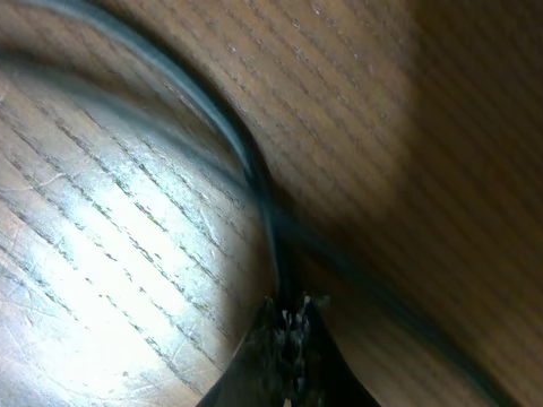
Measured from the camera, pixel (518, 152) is 9cm away.
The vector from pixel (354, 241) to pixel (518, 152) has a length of 5cm.
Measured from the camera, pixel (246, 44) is 8cm away.
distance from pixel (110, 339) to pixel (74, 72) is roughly 7cm
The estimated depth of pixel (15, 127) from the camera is 9cm.
